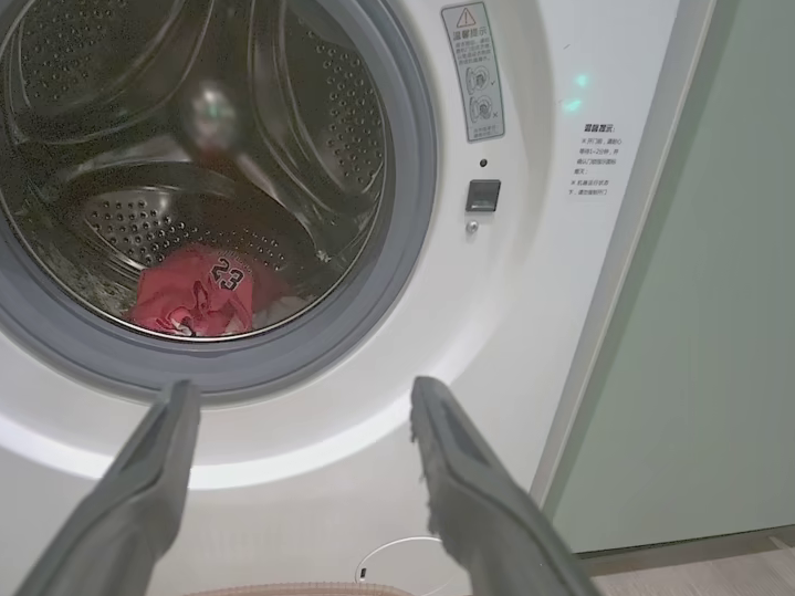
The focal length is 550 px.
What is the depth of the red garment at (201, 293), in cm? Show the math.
Real size: about 12.7 cm
Endpoints: (141, 279), (261, 308)
Apparent size = sqrt((261 - 141)^2 + (308 - 279)^2) = 123 px
Distance from the camera = focal length * real size / apparent size = 550 * 12.7 / 123 = 56.8 cm
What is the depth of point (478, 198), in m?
0.373
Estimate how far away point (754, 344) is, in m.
0.463
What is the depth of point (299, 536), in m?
0.515
